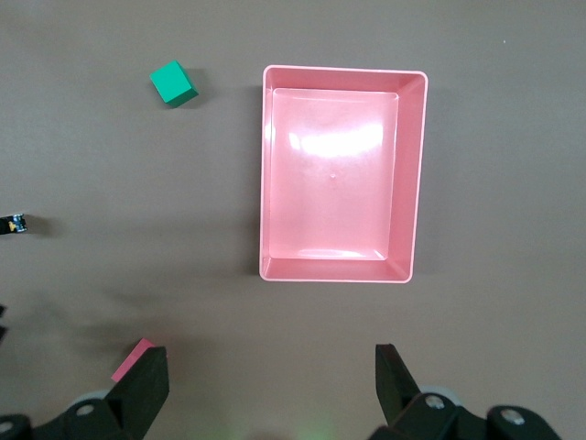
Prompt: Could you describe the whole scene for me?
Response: An empty pink rectangular container sits on a plain grey surface, with a small green block to its left. Two black gripper fingers reach in from the bottom edge, and a small pink object is next to the left one. A few dark objects are partly visible at the left edge.

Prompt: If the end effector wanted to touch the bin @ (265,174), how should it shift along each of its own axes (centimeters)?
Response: left 3.3 / up 8.7 / forward 42.7

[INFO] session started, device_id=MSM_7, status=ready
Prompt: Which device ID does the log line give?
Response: MSM_7

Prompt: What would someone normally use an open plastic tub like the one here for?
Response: Holding or storing things

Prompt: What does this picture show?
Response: It shows a gripper's view of a grey surface with an empty pink container, a green block and a small pink object.

